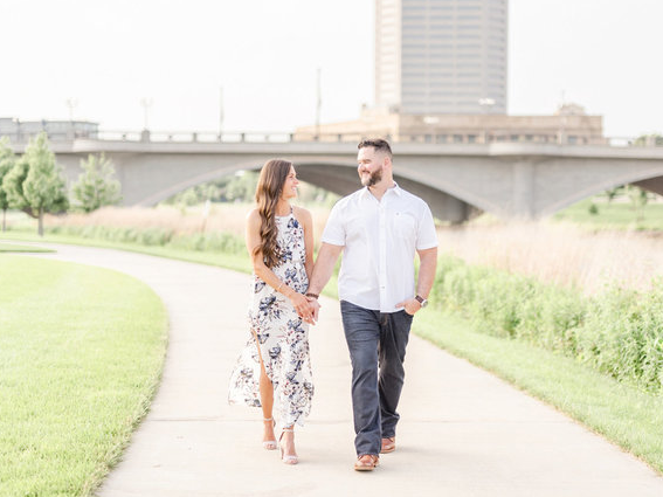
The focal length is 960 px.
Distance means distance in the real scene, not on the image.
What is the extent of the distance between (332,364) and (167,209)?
33.4 meters

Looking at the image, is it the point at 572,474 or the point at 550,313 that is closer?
the point at 572,474

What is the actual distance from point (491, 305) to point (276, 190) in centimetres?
822

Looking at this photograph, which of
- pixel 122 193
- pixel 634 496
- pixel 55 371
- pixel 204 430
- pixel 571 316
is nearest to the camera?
pixel 634 496

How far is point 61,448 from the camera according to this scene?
6.01m

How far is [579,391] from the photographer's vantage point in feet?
26.9

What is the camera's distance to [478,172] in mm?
56340

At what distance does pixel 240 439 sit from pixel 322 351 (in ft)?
13.9

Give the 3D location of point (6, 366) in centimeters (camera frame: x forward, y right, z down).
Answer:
(903, -302, 110)

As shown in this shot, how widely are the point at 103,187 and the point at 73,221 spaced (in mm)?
3613

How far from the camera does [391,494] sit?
5.17 metres

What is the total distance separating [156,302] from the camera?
15173 mm

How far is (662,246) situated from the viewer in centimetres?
1475

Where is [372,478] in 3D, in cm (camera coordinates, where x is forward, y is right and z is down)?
(548, 23, 132)

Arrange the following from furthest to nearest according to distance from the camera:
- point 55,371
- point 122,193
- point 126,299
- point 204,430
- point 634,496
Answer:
point 122,193 → point 126,299 → point 55,371 → point 204,430 → point 634,496

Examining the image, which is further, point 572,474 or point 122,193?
point 122,193

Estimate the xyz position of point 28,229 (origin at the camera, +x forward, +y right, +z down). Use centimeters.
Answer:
(4946, -1542, -95)

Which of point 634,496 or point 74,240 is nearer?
point 634,496

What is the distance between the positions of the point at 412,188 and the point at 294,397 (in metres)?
58.6

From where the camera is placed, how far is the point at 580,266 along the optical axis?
14.8 m

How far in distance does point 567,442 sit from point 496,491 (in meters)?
1.37

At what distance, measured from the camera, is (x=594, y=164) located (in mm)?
55938

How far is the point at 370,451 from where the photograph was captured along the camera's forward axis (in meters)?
5.63
